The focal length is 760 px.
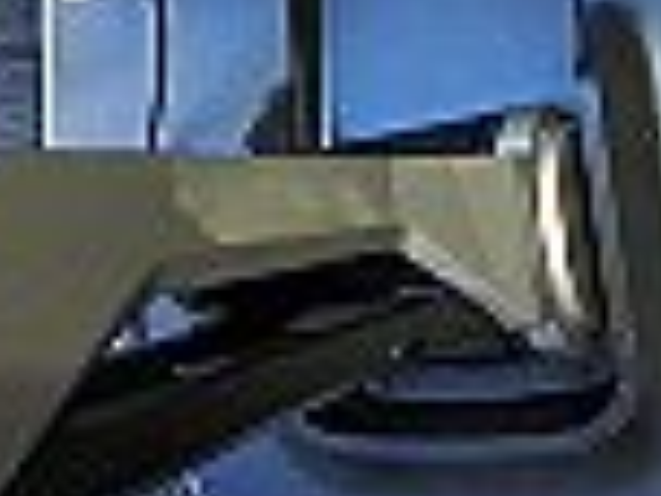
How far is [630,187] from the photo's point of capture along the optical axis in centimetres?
38.1

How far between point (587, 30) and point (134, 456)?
332 mm

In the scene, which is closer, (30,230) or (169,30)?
(30,230)

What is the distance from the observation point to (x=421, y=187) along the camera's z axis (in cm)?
27.3

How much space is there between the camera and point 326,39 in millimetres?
524

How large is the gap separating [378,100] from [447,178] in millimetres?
224

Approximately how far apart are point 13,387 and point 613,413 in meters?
0.307

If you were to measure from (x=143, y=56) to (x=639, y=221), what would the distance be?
378 mm

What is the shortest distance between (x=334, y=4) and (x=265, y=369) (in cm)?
37.1

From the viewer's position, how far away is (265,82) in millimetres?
520

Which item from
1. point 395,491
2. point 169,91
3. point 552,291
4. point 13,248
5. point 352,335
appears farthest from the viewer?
point 169,91

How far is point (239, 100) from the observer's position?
532mm

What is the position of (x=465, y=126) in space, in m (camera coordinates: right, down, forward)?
(0.067, -0.060, 0.369)

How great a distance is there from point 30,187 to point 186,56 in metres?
0.431

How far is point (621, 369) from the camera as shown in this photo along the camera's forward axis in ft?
1.203

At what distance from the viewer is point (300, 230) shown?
215mm

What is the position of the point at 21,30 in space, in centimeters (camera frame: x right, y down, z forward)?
(-39.3, -28.2, 104.5)

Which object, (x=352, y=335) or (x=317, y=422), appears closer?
(x=352, y=335)

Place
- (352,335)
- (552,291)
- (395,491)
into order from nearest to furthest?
(352,335) → (552,291) → (395,491)

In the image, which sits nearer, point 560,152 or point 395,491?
point 560,152

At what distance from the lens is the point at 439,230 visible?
0.277 metres

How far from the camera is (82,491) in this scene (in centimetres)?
16.0

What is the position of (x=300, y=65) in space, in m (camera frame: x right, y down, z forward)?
(-0.019, -0.122, 0.513)
